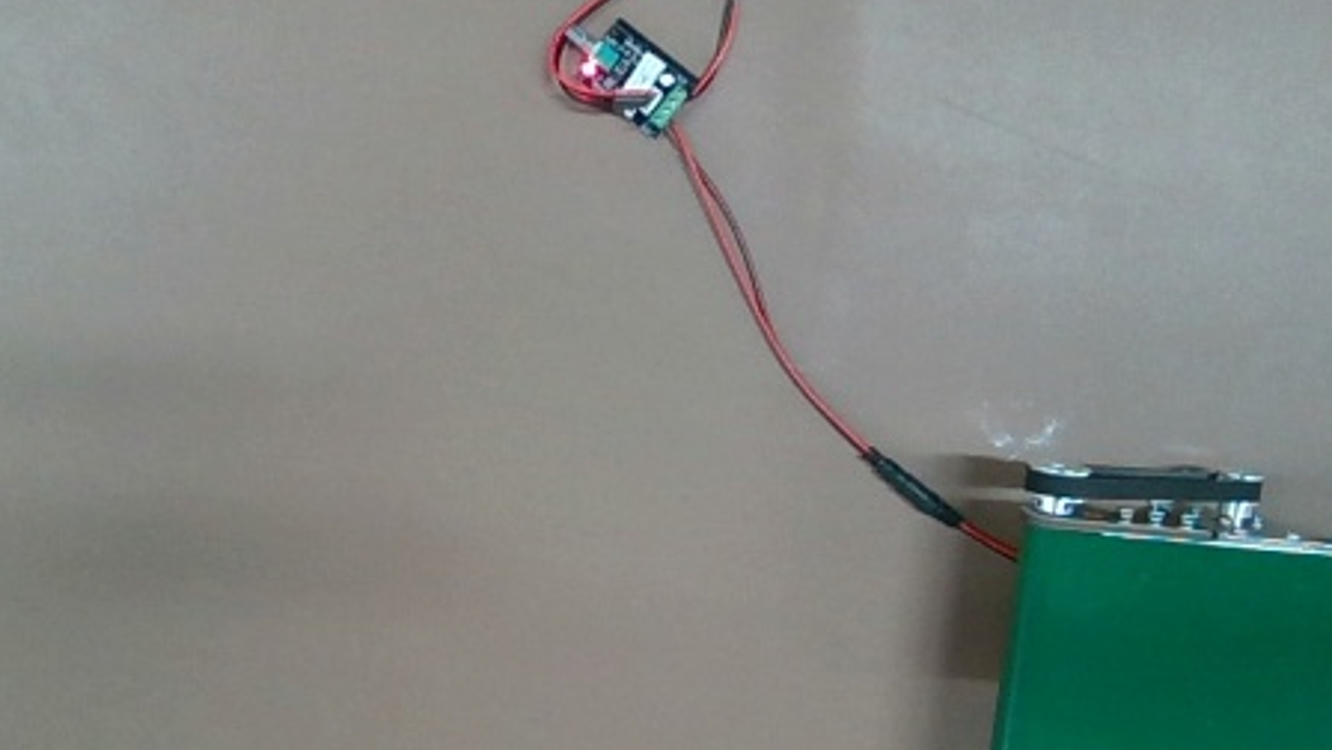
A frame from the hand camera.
**How long is the small circuit board at x=628, y=66 from one end to the other?
1: 51 mm 2: 74 mm 3: 24 mm 4: 35 mm**
1

**Can you estimate how wide the small circuit board at x=628, y=66 actually is?
1: 93 mm 2: 35 mm 3: 152 mm 4: 57 mm**
2

**Say the depth of the small circuit board at x=628, y=66.
1: 329 mm 2: 545 mm**
2

